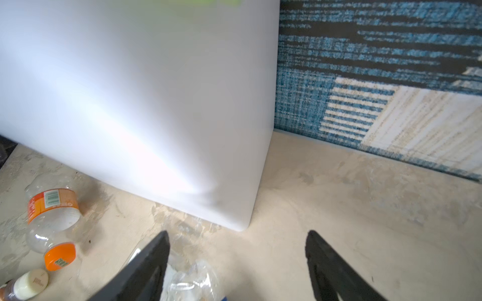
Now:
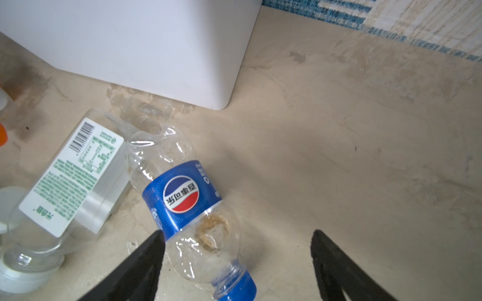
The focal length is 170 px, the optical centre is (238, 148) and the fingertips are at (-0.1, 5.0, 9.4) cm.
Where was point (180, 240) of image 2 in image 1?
out of view
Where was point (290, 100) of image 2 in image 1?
[303, 222]
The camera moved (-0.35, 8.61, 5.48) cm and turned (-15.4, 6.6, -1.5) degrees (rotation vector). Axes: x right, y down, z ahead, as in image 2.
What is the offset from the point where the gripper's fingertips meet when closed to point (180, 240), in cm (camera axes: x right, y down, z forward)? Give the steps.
Same point in image 1: out of view, so can't triangulate
Depth by eye ~ 12.4 cm
Right of the camera ~ -4.2 cm
Down from the camera ~ 6.3 cm
Offset = (right, down, depth) - fingertips = (-4.2, 6.3, 12.4) - (-0.1, 5.0, 9.4) = (-4.1, 1.3, 3.0) cm
If I closed now, would that point be between the fingertips? no
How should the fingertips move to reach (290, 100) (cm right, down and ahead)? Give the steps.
Same point in image 1: (303, 222)
Lens distortion: small, but non-square pixels can throw off triangulation
Depth by eye ~ 21.0 cm
Right of the camera ~ 6.4 cm
Down from the camera ~ -5.5 cm
Offset = (right, down, depth) - fingertips = (6.4, -5.5, 21.0) - (-0.1, 5.0, 9.4) = (6.5, -10.5, 11.6) cm
If I closed now, would that point be between the fingertips? no
